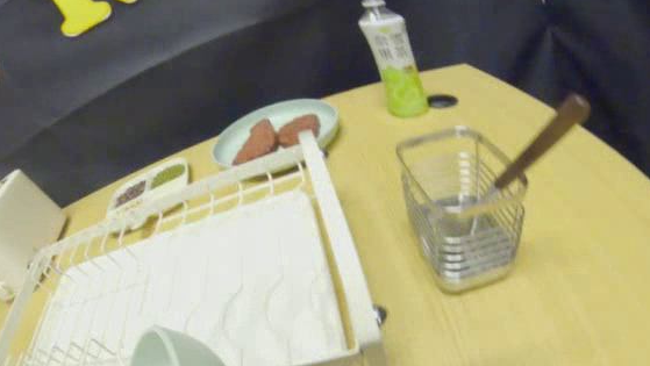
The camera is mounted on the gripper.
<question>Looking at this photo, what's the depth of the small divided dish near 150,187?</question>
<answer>roughly 0.582 meters</answer>
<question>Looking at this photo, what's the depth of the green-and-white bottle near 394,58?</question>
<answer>roughly 0.472 meters</answer>
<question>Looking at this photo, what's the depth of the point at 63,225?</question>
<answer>roughly 0.565 meters</answer>
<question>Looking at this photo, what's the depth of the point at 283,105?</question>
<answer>roughly 0.641 meters</answer>
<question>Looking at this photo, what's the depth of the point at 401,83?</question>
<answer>roughly 0.496 meters</answer>
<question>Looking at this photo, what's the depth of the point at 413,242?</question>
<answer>roughly 0.337 meters</answer>
